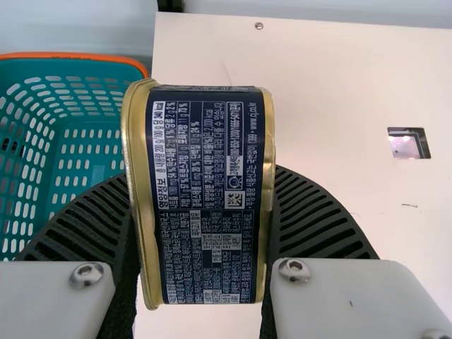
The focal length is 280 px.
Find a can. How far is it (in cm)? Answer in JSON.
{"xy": [204, 191], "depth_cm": 9.4}
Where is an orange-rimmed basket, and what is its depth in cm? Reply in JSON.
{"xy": [70, 55], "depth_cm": 46.7}
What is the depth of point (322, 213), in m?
0.094
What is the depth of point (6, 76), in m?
0.460
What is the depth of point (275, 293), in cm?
6.3
